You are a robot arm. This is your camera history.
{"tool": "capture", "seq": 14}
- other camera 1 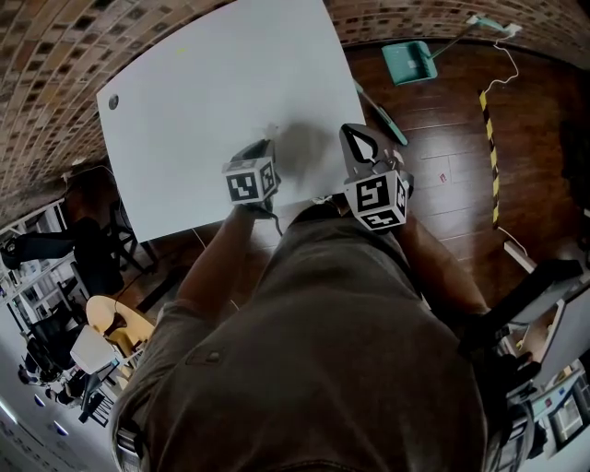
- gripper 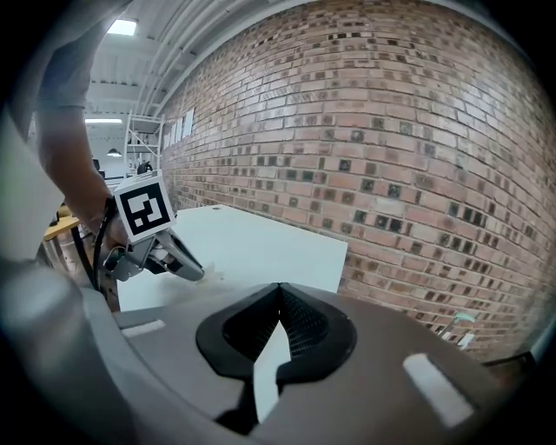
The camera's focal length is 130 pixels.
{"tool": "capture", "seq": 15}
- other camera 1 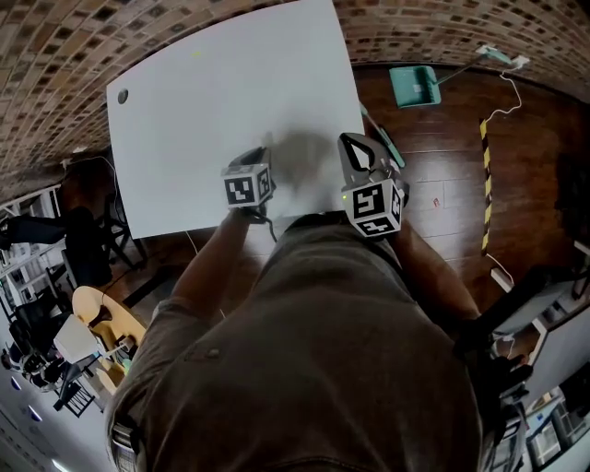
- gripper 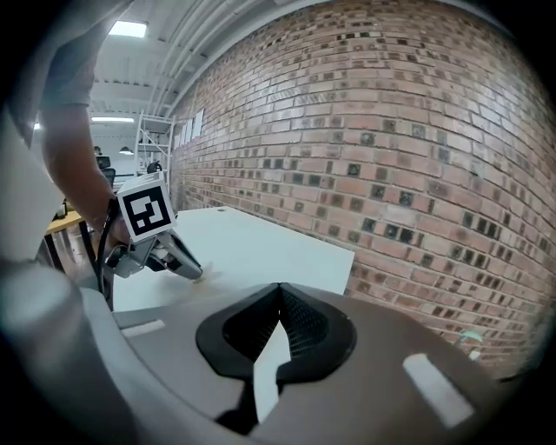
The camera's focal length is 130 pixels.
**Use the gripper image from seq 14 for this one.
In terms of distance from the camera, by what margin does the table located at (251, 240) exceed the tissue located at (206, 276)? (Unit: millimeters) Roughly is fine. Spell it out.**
one hundred eighty-seven millimetres

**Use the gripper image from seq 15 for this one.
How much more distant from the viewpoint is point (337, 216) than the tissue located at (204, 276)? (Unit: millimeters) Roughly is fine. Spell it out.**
two hundred thirty-six millimetres

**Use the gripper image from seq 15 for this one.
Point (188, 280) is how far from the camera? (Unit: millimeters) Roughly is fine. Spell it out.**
two hundred eighteen millimetres

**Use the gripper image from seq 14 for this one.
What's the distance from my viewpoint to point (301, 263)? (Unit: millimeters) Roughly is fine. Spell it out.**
three hundred twenty-three millimetres

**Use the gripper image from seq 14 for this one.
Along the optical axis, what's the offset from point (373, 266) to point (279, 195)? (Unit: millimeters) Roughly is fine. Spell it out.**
one hundred sixty-nine millimetres

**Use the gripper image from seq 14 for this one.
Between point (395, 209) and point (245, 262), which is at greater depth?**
point (395, 209)

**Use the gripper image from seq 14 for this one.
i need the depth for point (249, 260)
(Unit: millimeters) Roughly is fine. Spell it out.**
three hundred thirteen millimetres

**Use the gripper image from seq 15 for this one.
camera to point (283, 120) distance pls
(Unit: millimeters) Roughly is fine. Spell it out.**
five hundred thirty-two millimetres

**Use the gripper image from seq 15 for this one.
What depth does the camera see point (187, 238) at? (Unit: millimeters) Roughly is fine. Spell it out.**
three hundred seventy-five millimetres

